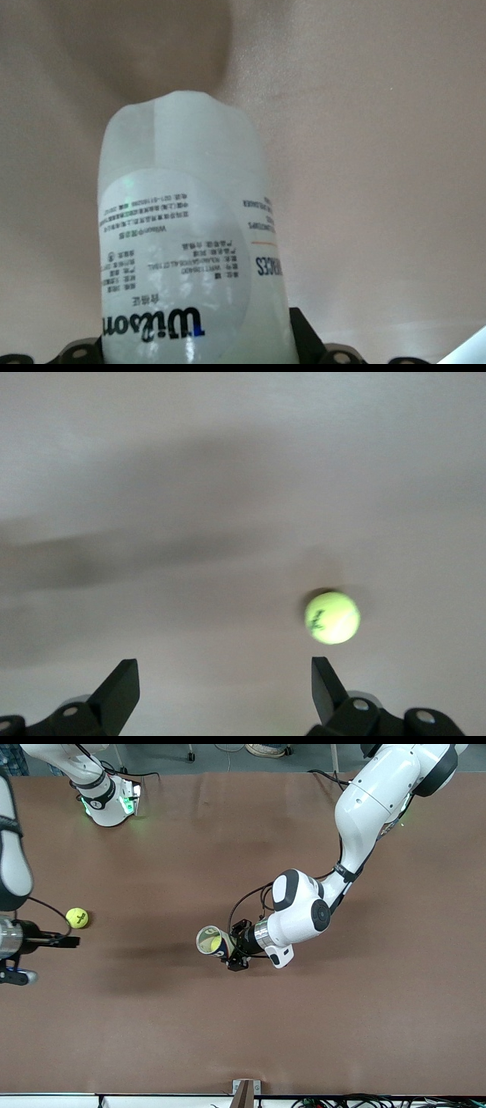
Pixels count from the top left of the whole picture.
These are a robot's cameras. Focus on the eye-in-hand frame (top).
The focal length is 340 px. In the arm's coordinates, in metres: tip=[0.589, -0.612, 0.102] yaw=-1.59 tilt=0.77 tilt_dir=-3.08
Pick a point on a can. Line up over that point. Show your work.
Can: pixel (185, 268)
Spot straight below the gripper: (204, 171)
Error right in the image ≈ -0.004 m
Error up in the image ≈ 0.070 m (measured parallel to the ground, though from here the point appears below the landing spot)
Image right, in the arm's axes = (cos(yaw), sin(yaw)) = (cos(-1.59), sin(-1.59)) = (-0.019, -1.000)
Image up, in the arm's axes = (-sin(yaw), cos(yaw)) = (1.000, -0.019)
Move = error right * image right + error up * image up = -0.004 * (-0.019, -1.000) + 0.070 * (1.000, -0.019) = (0.070, 0.003) m
New position = tip + move = (0.589, -0.612) + (0.070, 0.003) = (0.659, -0.609) m
Length of the move = sqrt(0.070^2 + 0.003^2) = 0.070 m
Lined up already (within 0.02 m)? 0.070 >= 0.02, so no
